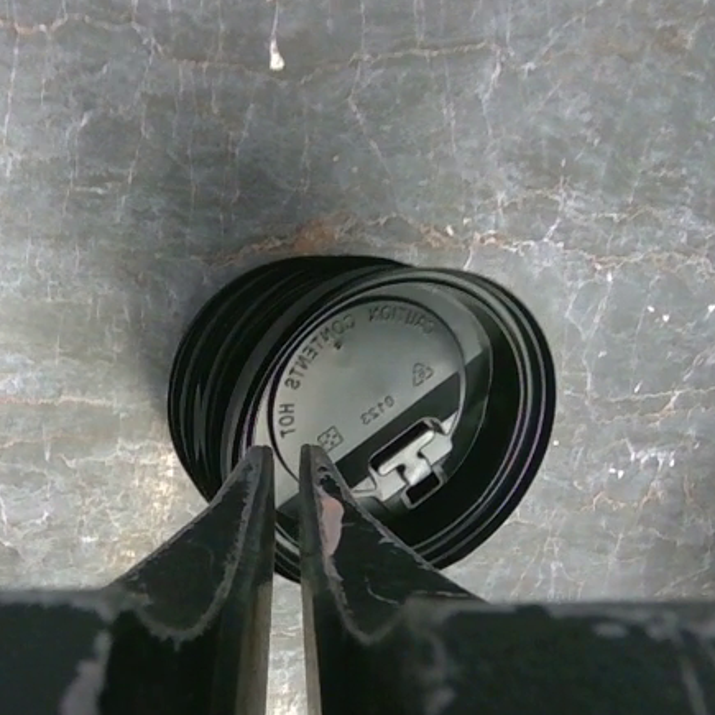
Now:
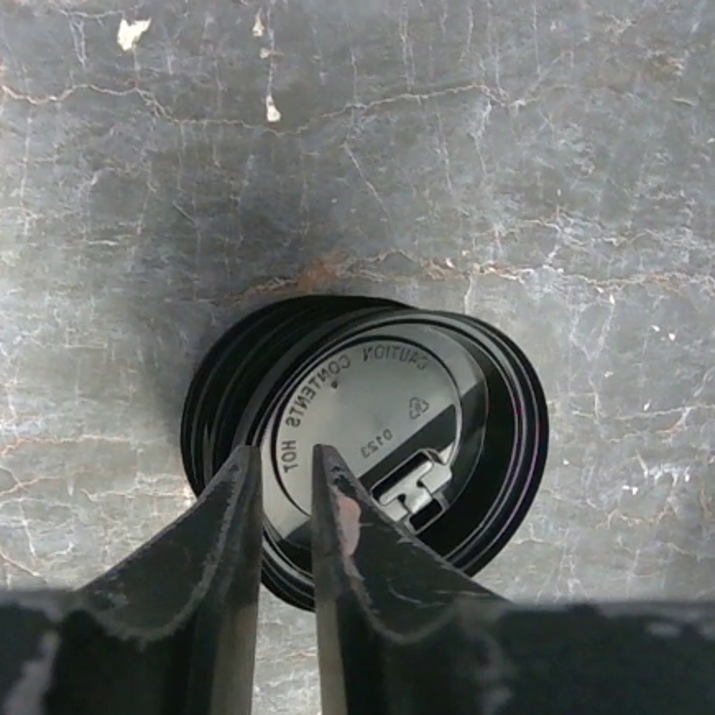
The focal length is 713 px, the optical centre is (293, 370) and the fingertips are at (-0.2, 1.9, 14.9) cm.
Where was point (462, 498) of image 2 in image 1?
[460, 472]
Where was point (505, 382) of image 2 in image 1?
[512, 349]
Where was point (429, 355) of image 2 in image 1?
[436, 319]
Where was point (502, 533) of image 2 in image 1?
[501, 508]
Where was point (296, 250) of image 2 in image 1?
[294, 209]
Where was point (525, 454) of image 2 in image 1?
[529, 426]
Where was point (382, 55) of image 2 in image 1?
[392, 5]
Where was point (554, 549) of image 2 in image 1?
[539, 531]
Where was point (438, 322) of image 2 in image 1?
[447, 283]
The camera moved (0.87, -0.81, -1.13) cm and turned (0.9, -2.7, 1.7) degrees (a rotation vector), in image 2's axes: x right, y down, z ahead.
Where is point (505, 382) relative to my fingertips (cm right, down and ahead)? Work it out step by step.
In image 1: (512, 349)
Lens distortion: small
With the camera's turn undone = (512, 349) rotated by (-0.9, 2.7, -1.7) degrees = (549, 353)
Parallax in x = 549 - 505 = 44 px
Pixels from centre = 549 - 293 = 256 px
Depth = (focal length × move right - pixels from centre × move ahead) / parallax = (713 × 0.87 - 256 × (-1.13)) / 44 = (620.31 - (-289.28)) / 44 = 909.59 / 44 = 20.7 cm
Right of the camera = (x - centre x) × depth / focal length = (505 - 293) × 20.7 / 713 = 6.2 cm
Down from the camera = (y - centre y) × depth / focal length = (382 - 370) × 20.7 / 713 = 0.3 cm
From the fingertips = (right, down, depth) - fingertips = (6.2, 0.3, 20.7) - (-0.2, 1.9, 14.9) = (6.4, -1.6, 5.8) cm
Between the fingers? no
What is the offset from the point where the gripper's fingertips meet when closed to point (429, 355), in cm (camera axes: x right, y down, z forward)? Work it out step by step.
In image 1: (436, 319)
Lens distortion: small
With the camera's turn undone = (436, 319) rotated by (-0.9, 2.7, -1.7) degrees = (470, 325)
Parallax in x = 470 - 429 = 41 px
Pixels from centre = 470 - 293 = 177 px
Depth = (focal length × move right - pixels from centre × move ahead) / parallax = (713 × 0.87 - 177 × (-1.13)) / 41 = (620.31 - (-200.01)) / 41 = 820.32 / 41 = 20.0 cm
Right of the camera = (x - centre x) × depth / focal length = (429 - 293) × 20.0 / 713 = 3.8 cm
Down from the camera = (y - centre y) × depth / focal length = (355 - 370) × 20.0 / 713 = -0.4 cm
From the fingertips = (right, down, depth) - fingertips = (3.8, -0.4, 20.0) - (-0.2, 1.9, 14.9) = (4.0, -2.3, 5.1) cm
Between the fingers? no
